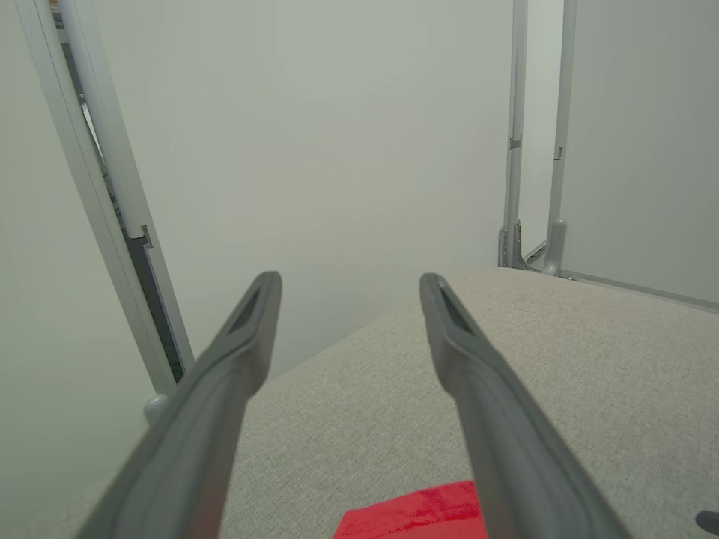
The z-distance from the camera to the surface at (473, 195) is 103.0 centimeters.
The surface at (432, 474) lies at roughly 26.4 centimeters from the camera.
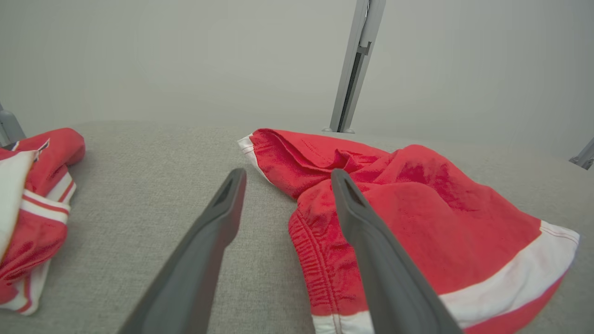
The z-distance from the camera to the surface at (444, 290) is 16.1 centimeters.
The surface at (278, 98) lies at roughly 67.5 centimeters from the camera.
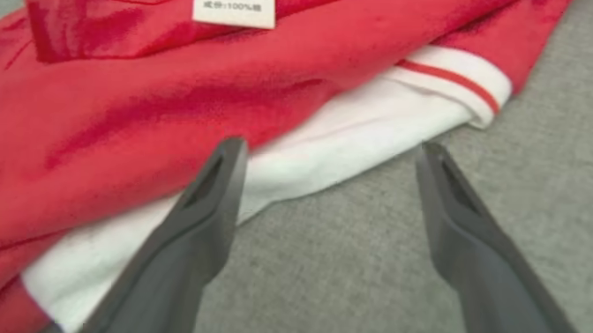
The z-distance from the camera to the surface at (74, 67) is 13.3 centimeters.
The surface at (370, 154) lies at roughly 12.0 centimeters from the camera.
